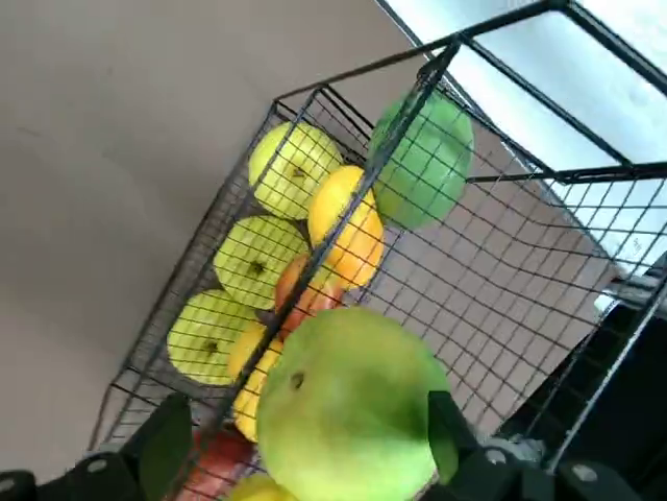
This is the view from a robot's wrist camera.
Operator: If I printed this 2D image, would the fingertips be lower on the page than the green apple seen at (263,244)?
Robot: yes
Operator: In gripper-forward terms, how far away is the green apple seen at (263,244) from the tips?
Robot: around 302 mm
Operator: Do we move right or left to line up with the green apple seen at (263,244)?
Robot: left
